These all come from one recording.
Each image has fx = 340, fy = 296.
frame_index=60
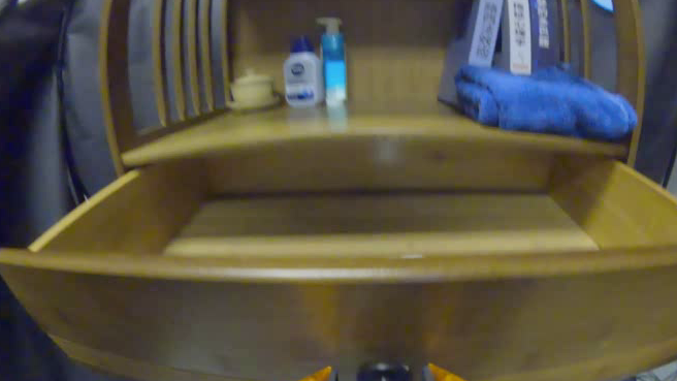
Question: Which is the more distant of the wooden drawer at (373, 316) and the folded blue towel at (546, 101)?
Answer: The folded blue towel.

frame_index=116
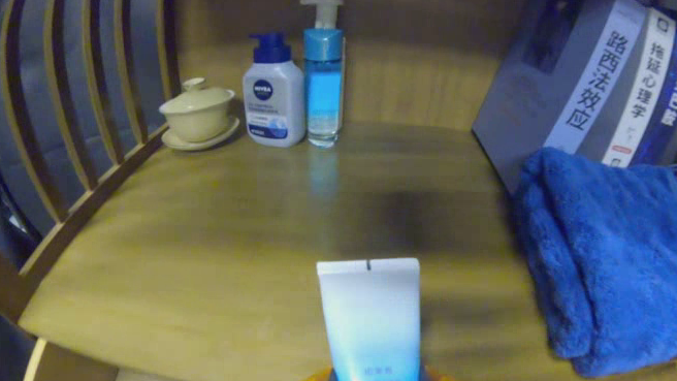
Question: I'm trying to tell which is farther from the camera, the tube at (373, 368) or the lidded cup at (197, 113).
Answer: The lidded cup.

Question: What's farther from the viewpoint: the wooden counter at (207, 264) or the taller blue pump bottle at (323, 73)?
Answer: The taller blue pump bottle.

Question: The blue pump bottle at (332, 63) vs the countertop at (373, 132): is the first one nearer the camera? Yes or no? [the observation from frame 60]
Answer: No.

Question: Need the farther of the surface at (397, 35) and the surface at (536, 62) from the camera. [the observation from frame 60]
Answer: The surface at (397, 35).

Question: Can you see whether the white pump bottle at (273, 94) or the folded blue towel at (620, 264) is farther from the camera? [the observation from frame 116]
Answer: The white pump bottle.

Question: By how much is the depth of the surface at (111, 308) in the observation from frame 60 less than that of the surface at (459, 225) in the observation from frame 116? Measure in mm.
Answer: 110 millimeters.

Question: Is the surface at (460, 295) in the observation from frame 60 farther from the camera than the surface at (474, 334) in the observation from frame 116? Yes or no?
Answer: No.

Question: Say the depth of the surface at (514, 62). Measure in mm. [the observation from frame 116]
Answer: 331 millimeters.

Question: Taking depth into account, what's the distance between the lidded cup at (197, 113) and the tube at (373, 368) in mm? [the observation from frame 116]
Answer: 323 millimeters.

